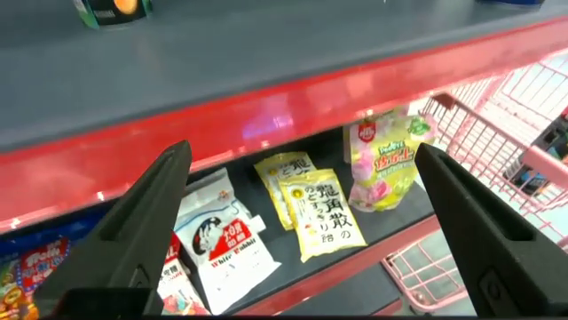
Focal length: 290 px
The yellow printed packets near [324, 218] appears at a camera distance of 58.0cm.
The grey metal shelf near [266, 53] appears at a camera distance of 22.4cm.
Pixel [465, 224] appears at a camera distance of 9.7cm.
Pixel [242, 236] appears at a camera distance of 53.2cm.
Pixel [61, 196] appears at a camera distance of 16.9cm.
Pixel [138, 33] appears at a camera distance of 26.0cm.
